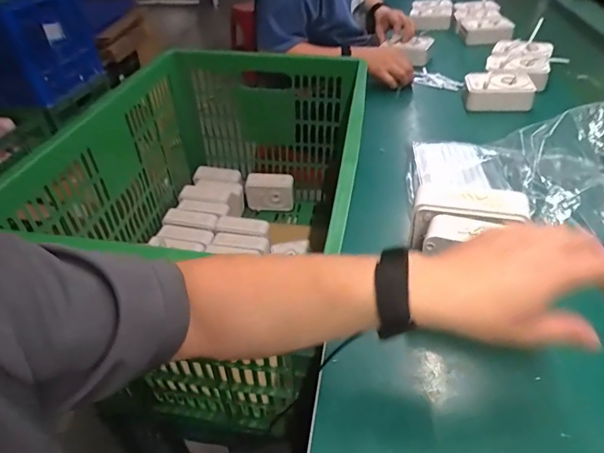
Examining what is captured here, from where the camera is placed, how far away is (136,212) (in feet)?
2.87

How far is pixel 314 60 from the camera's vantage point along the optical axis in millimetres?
928

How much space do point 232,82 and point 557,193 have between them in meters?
0.74

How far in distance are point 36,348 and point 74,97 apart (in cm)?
188.4

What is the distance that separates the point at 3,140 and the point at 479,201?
1.89 meters

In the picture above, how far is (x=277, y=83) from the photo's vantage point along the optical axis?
0.98 m

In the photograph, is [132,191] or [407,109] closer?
[132,191]

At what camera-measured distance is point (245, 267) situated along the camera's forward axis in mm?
357

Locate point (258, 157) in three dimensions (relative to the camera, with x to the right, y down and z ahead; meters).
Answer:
(-0.115, -0.184, 1.089)

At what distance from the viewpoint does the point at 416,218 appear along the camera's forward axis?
48.4 centimetres

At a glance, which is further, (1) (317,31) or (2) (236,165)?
(2) (236,165)

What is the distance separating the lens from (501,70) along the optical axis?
874mm

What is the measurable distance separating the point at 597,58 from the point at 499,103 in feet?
2.90

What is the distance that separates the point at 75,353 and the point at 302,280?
0.17 m

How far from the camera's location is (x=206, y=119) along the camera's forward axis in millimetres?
1092

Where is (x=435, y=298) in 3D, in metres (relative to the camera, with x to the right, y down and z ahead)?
(0.094, 0.051, 0.287)

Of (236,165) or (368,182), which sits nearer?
(368,182)

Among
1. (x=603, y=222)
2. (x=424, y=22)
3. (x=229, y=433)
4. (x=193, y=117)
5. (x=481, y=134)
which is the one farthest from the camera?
(x=424, y=22)

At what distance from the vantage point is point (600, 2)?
5.008 feet

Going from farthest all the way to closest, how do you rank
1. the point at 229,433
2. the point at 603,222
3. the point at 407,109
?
the point at 407,109, the point at 229,433, the point at 603,222

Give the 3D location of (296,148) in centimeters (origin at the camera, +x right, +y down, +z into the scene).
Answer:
(-1.6, -20.2, 106.4)

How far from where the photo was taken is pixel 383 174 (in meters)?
0.91

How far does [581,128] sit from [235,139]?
773 mm
